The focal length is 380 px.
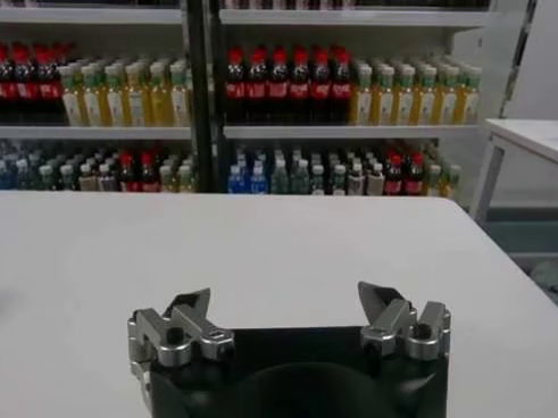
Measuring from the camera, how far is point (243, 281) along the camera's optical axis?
41.6cm

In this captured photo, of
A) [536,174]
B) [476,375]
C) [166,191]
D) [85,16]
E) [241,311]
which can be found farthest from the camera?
[536,174]

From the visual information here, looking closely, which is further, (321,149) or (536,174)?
(536,174)

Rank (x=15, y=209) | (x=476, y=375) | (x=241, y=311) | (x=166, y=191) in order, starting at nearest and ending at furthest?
(x=476, y=375) → (x=241, y=311) → (x=15, y=209) → (x=166, y=191)

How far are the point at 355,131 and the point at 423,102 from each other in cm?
24.9

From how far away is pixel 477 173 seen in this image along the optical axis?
1442 mm

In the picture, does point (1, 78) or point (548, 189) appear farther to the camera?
point (548, 189)

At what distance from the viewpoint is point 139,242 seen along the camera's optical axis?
483mm

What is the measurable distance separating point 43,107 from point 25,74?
110mm

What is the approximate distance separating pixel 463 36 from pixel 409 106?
481mm

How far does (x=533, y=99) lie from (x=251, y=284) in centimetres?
198.9

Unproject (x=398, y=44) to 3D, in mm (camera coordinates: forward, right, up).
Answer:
(1505, 476, 655)

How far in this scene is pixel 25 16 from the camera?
3.751 feet

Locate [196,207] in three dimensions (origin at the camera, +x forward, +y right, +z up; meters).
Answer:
(0.573, -0.126, 0.003)

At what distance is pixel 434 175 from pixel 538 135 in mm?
392

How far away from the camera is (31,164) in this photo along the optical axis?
1356mm

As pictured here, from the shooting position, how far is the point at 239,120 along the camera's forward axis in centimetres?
129.4

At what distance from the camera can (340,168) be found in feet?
4.44

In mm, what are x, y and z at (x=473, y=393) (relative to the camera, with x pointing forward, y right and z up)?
(295, 154, -146)

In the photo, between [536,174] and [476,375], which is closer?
[476,375]

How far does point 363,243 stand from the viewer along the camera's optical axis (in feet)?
1.61

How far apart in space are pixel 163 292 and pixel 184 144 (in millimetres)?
1186

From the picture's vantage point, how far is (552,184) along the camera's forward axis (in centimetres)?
208.3
